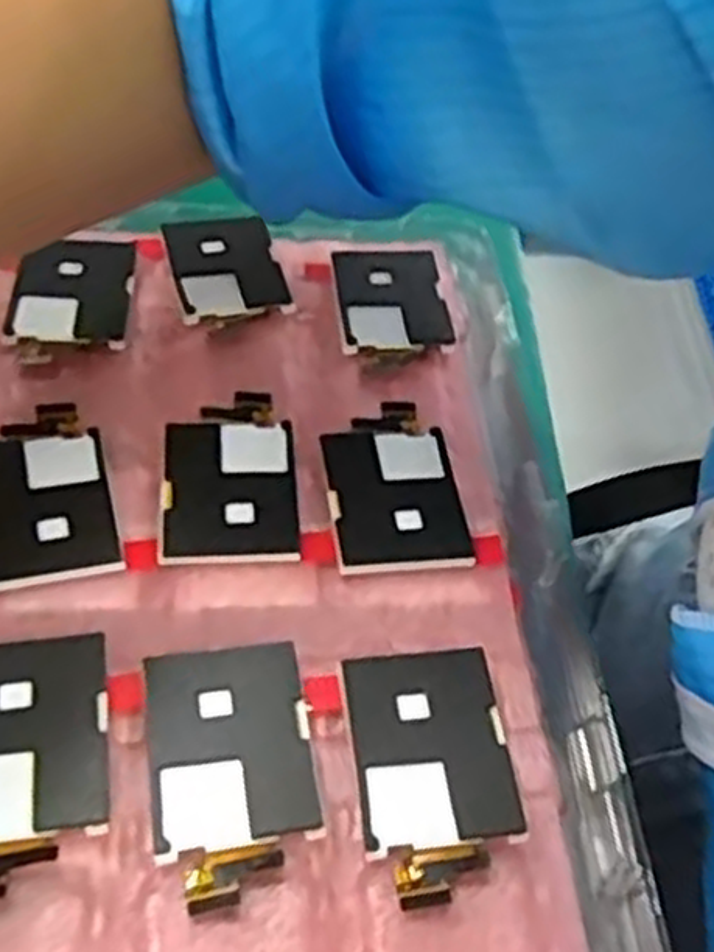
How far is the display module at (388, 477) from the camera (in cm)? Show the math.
Opposite edges: (381, 403), (410, 569)
Real span ≈ 4.6 cm
Span in the image = √((410 - 381)² + (569 - 403)²) = 169 px
Focal length ≈ 1100 px
Depth = focal length × real span / span in the image = 1100 × 4.6 / 169 = 29.9 cm
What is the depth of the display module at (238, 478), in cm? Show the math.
Opposite edges: (237, 391), (237, 563)
Real span ≈ 4.6 cm
Span in the image = 563 - 391 = 172 px
Depth = focal length × real span / span in the image = 1100 × 4.6 / 172 = 29.4 cm
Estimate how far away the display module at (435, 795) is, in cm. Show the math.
Opposite edges: (416, 652), (450, 900)
Real span ≈ 5.5 cm
Span in the image = √((450 - 416)² + (900 - 652)²) = 250 px
Depth = focal length × real span / span in the image = 1100 × 5.5 / 250 = 24.2 cm
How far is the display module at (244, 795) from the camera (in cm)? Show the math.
Opposite edges: (206, 651), (234, 905)
Real span ≈ 5.5 cm
Span in the image = √((234 - 206)² + (905 - 651)²) = 256 px
Depth = focal length × real span / span in the image = 1100 × 5.5 / 256 = 23.6 cm
